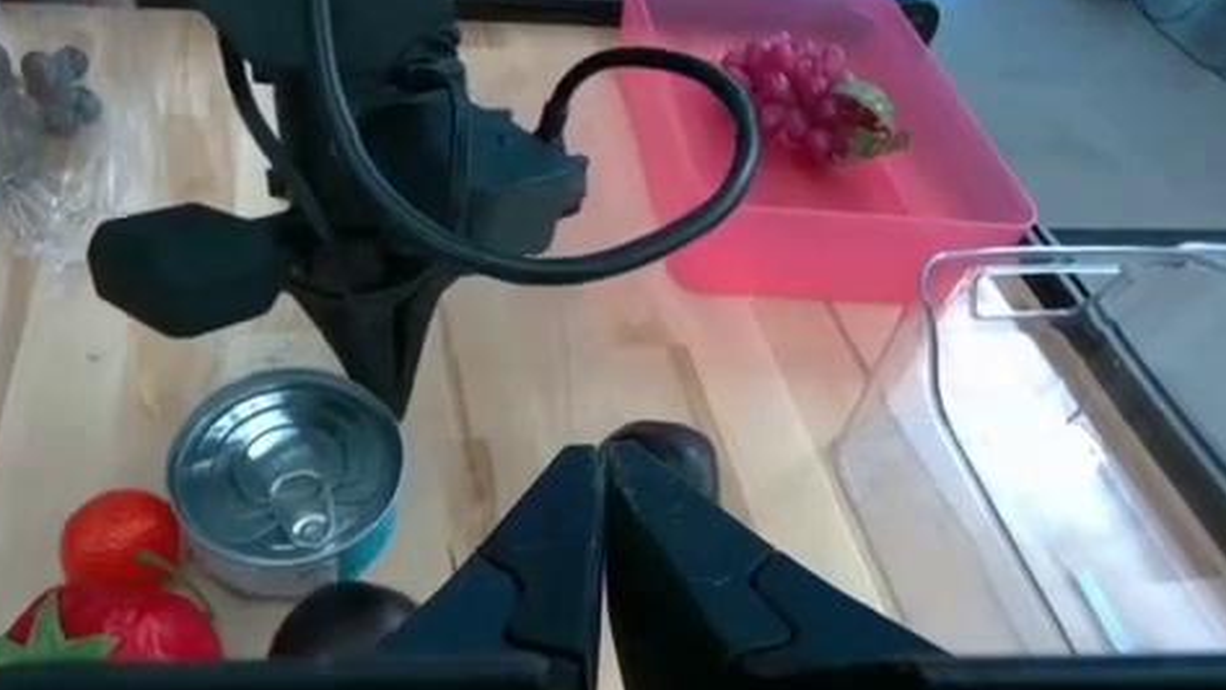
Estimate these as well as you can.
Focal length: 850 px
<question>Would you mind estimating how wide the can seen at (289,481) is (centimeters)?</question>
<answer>8.1</answer>
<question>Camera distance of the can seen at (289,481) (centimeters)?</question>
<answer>31.1</answer>
